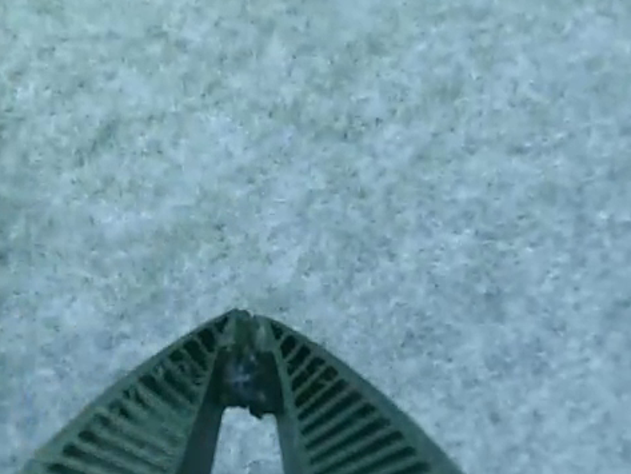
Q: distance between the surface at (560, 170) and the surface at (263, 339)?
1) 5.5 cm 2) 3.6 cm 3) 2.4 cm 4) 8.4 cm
4)

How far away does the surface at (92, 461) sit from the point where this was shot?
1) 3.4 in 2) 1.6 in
1)

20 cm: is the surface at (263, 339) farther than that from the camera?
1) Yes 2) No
2)

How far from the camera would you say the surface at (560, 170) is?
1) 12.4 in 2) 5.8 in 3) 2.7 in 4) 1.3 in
2)

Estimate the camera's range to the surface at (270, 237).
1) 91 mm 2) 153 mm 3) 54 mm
2)

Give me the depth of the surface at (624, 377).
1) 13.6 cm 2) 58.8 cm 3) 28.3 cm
1)

